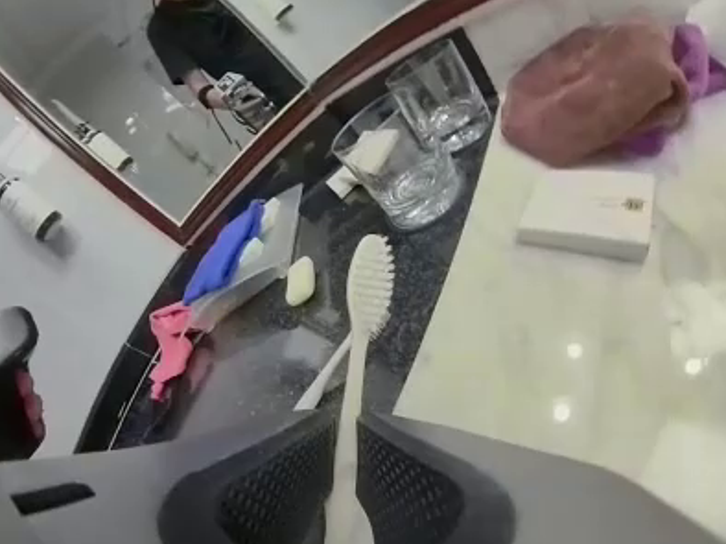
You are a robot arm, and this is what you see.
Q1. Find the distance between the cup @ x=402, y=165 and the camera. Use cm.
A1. 20 cm

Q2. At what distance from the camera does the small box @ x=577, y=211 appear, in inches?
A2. 5 in

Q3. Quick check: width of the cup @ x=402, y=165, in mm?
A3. 67 mm

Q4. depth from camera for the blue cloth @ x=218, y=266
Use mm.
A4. 338 mm

